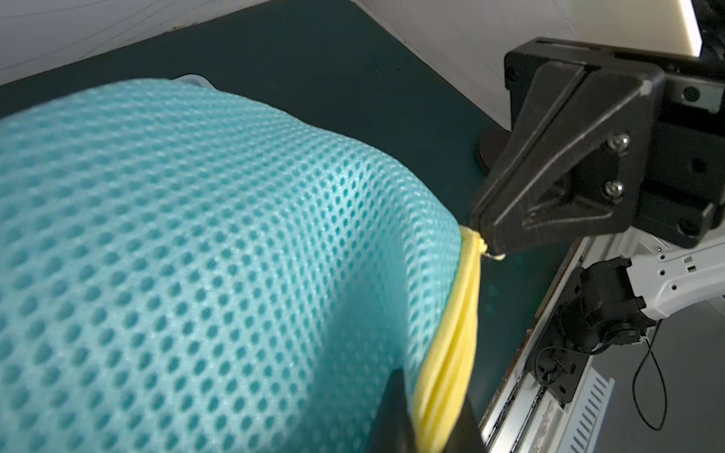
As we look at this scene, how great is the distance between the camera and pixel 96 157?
84 mm

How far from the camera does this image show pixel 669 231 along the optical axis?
14.6 centimetres

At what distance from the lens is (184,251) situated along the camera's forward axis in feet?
0.273

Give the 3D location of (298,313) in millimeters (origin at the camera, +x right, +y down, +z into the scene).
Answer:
(-13, 18, 96)

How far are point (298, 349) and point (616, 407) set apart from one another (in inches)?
23.80

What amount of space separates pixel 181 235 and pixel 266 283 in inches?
0.76

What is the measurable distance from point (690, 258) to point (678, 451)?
0.927 feet

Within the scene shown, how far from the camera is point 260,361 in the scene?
0.293ft

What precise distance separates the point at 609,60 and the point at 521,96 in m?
0.044

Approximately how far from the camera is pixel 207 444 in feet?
0.271

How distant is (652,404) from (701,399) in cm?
9.6

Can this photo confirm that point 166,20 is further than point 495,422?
Yes

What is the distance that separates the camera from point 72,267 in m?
0.074

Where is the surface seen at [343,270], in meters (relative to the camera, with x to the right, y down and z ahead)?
(-0.004, 0.010, 0.105)

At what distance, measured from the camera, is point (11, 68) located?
588 mm

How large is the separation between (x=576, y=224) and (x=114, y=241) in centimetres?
14.3

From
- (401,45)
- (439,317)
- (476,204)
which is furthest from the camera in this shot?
(401,45)

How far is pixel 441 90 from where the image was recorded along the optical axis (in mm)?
757

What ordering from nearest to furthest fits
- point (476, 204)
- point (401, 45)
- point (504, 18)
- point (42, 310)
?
point (42, 310) < point (476, 204) < point (504, 18) < point (401, 45)

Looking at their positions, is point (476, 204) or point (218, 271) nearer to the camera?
point (218, 271)

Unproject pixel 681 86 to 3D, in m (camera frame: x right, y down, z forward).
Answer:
(0.121, -0.049, 0.128)

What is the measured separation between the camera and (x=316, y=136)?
124mm
